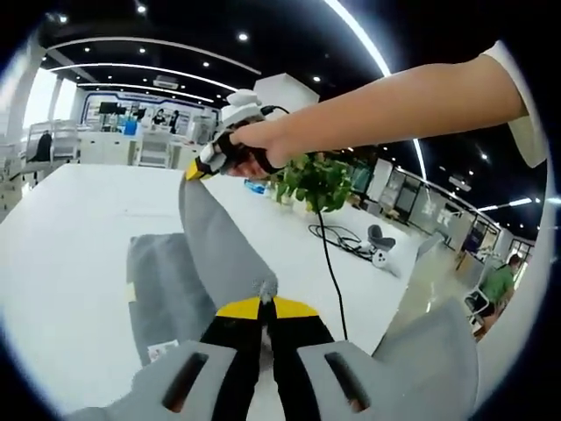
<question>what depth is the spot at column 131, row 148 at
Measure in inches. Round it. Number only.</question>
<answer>75</answer>
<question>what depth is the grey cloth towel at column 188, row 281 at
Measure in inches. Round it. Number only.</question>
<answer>12</answer>
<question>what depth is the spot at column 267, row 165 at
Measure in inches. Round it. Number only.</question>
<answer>12</answer>
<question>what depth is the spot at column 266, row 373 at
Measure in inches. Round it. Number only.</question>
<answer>7</answer>
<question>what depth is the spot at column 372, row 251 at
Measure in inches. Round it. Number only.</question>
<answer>28</answer>
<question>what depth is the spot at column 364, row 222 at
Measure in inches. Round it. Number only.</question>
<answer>49</answer>
